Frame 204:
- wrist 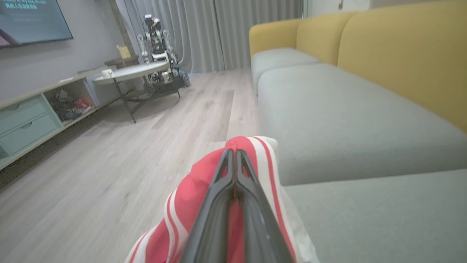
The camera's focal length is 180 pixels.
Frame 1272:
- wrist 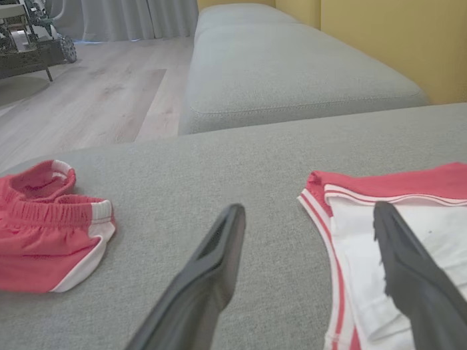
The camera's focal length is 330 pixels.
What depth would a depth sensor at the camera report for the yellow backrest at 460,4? 56 centimeters
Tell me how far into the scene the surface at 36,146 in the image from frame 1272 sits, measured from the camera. 146 centimeters
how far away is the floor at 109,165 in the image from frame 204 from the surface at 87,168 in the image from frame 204 16 centimeters
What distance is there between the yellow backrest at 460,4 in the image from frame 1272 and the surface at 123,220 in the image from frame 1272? 71 centimeters
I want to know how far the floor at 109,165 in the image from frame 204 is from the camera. 123 centimeters
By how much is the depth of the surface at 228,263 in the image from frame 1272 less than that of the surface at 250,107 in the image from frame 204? 160 centimeters
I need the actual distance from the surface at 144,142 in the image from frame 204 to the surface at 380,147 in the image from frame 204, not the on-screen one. 146 centimeters
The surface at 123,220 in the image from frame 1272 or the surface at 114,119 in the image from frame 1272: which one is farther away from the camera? the surface at 114,119 in the image from frame 1272
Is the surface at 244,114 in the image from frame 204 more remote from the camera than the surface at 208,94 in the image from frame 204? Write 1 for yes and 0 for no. 0
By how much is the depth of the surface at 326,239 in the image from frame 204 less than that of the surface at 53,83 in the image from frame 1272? 201 centimeters
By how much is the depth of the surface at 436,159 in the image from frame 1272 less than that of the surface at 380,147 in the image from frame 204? 15 centimeters
